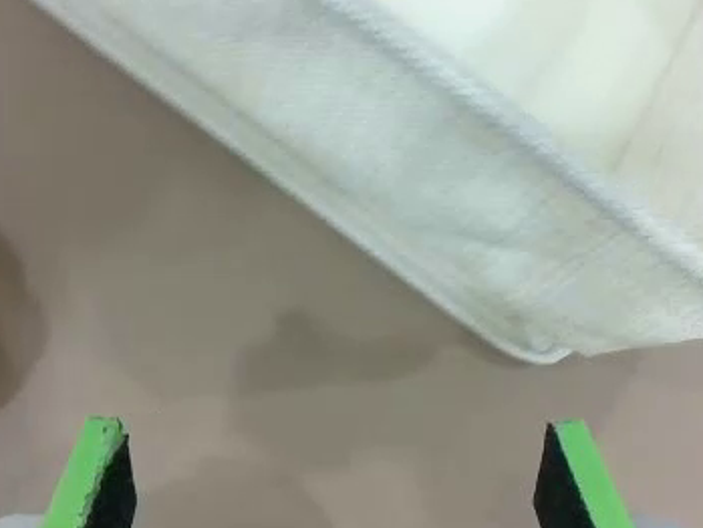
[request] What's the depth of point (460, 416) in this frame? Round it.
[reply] 26 centimeters
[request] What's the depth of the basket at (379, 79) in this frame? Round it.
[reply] 15 centimeters
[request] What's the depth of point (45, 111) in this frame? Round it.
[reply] 24 centimeters
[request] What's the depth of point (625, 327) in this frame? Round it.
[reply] 18 centimeters
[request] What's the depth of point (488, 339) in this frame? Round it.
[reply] 26 centimeters
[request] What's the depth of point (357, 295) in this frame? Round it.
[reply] 26 centimeters
